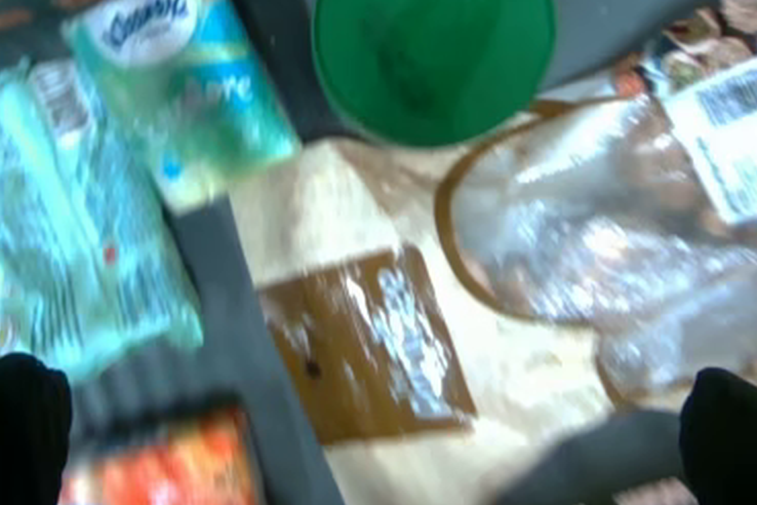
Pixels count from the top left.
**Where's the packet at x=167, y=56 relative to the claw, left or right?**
Left

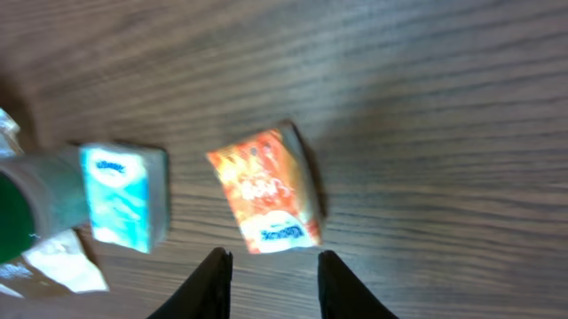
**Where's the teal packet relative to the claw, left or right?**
Left

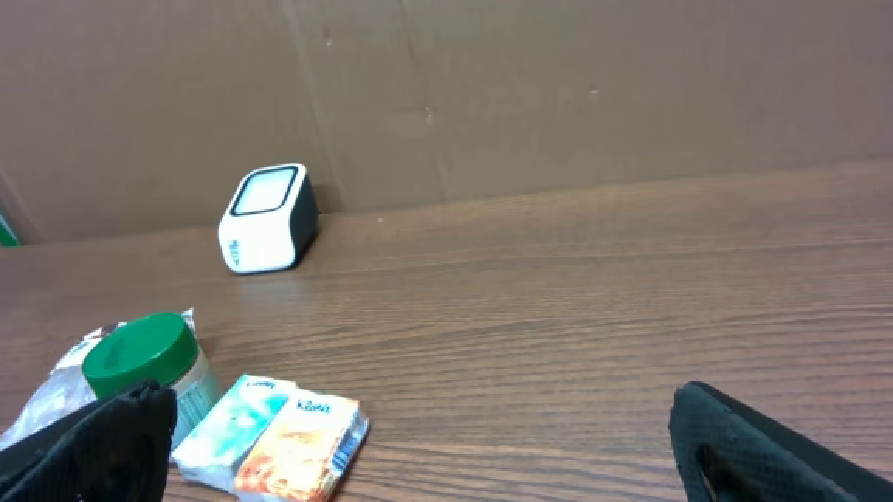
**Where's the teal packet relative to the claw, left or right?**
Left

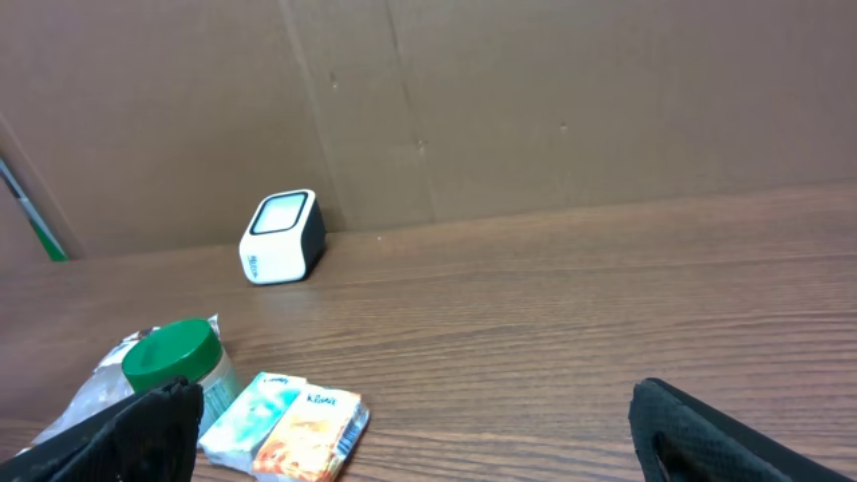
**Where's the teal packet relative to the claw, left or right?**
Left

